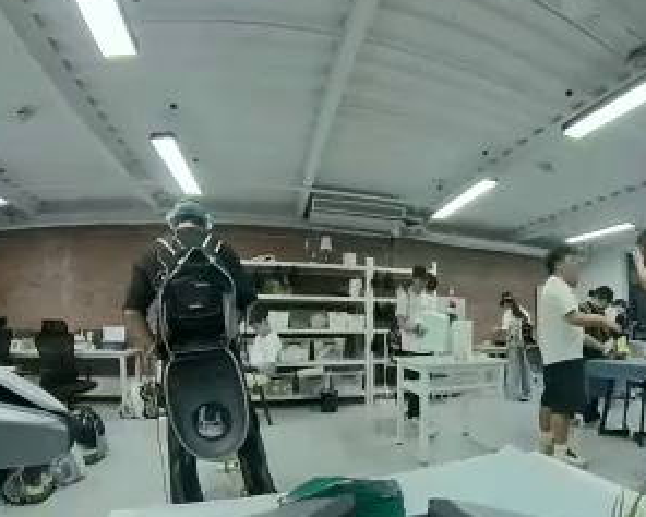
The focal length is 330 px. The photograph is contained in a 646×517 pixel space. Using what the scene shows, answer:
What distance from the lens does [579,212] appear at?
3921mm

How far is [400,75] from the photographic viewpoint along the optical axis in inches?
92.77

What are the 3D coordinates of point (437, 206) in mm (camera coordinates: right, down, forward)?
(1568, -777, 4519)

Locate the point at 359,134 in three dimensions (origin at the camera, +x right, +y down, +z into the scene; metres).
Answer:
(0.314, -1.191, 3.180)

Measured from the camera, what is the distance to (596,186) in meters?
3.259

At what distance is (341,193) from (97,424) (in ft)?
11.408

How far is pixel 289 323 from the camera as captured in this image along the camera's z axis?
4128 millimetres

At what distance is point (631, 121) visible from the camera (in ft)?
6.874

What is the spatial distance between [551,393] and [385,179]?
3.039m

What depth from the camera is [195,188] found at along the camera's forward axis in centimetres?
352.7

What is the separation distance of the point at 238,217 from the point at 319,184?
130.7cm

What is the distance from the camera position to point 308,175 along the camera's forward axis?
3.626m

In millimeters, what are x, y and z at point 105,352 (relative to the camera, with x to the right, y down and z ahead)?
(-2706, 1006, 3732)

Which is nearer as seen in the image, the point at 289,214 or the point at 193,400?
the point at 193,400

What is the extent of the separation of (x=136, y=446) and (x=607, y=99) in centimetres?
440.7

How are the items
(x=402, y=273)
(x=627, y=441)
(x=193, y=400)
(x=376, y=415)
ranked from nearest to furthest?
(x=193, y=400) < (x=627, y=441) < (x=376, y=415) < (x=402, y=273)

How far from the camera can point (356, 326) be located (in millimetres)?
4211

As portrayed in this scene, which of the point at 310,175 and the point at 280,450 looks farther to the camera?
the point at 310,175

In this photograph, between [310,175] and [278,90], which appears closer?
[278,90]

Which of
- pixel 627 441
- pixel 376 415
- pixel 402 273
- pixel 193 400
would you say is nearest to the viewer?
pixel 193 400

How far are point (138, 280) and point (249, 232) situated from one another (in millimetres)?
3544

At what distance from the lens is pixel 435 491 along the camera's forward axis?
0.423 metres

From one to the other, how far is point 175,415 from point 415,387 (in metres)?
1.786
